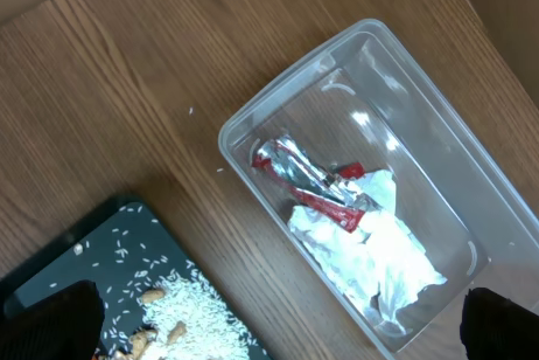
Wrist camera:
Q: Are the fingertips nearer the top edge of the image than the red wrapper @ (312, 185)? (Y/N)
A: N.
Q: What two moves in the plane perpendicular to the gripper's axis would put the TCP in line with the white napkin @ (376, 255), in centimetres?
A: Move the gripper 9.7cm right and 18.8cm down.
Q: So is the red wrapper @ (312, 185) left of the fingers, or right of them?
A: The answer is right.
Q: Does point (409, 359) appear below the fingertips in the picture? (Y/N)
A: Y.
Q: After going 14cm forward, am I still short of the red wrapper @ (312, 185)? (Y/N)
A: Y
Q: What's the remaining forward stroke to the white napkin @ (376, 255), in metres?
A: Still 0.251m.
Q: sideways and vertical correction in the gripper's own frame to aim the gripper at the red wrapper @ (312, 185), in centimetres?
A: Go 2.7cm right and 10.5cm down.
